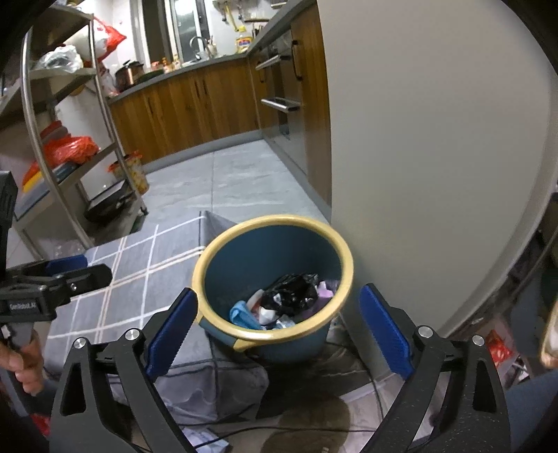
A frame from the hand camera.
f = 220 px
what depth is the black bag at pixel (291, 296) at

40.8 cm

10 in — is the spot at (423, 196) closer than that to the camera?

yes

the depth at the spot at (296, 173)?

103.5 cm

